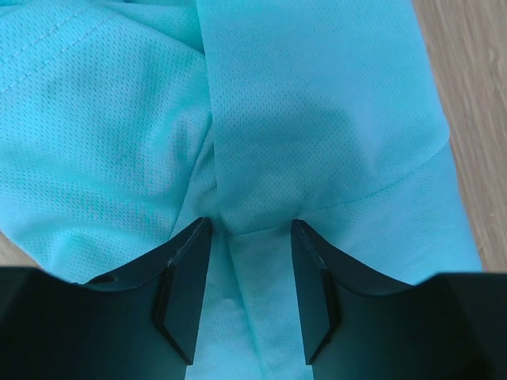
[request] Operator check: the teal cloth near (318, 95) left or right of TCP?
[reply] Relative to my fingers, the teal cloth near (318, 95) is on my right.
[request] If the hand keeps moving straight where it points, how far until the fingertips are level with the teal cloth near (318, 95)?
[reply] The along-axis distance from the fingertips to the teal cloth near (318, 95) works out to 1.3 in.
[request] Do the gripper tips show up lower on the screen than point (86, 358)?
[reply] No.
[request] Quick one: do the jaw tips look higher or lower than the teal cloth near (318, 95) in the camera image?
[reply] In the camera image, the jaw tips appear lower than the teal cloth near (318, 95).
